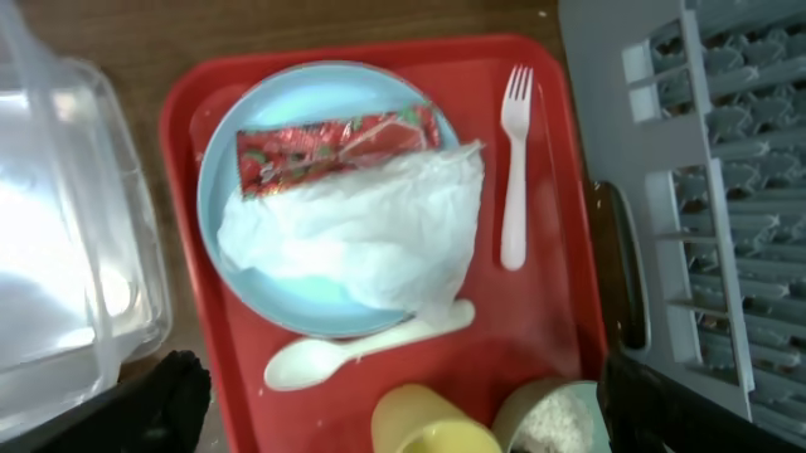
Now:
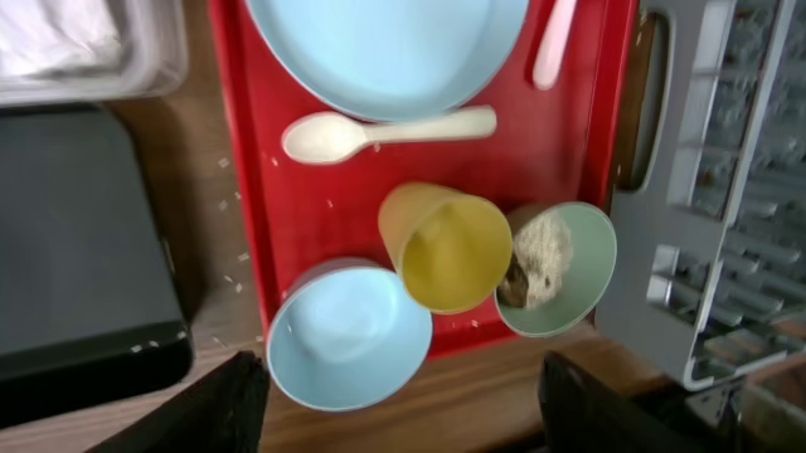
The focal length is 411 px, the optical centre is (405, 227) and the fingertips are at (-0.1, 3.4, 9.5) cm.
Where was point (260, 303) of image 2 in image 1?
out of view
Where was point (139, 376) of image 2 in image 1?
out of view
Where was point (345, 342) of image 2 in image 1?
out of view
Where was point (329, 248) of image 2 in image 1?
out of view
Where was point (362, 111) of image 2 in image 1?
[340, 329]
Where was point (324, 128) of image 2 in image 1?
[303, 354]
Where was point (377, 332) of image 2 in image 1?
out of view
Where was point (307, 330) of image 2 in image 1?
out of view
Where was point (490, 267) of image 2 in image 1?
out of view
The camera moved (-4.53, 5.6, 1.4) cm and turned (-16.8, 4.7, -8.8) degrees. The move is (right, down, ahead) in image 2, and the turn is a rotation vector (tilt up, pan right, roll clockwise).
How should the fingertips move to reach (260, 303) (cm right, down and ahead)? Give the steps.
In image 1: out of view, so can't triangulate
Depth: about 29.5 cm
Right of the camera = (x - centre x) * depth / focal length = (260 - 405) * 29.5 / 411 = -10.4 cm
Down from the camera = (y - centre y) * depth / focal length = (303 - 227) * 29.5 / 411 = 5.5 cm
Offset = (right, down, depth) - fingertips = (-10.4, 5.5, 29.5) - (-0.1, 3.4, 9.5) = (-10.3, 2.1, 20.0) cm
Would the fingertips close on that exact spot? no
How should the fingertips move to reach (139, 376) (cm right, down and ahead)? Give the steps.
In image 1: out of view, so can't triangulate
Depth: about 27.8 cm
Right of the camera: about -18.3 cm
Down from the camera: about 10.2 cm
Offset = (right, down, depth) - fingertips = (-18.3, 10.2, 27.8) - (-0.1, 3.4, 9.5) = (-18.2, 6.8, 18.3) cm
Would the fingertips close on that exact spot? no
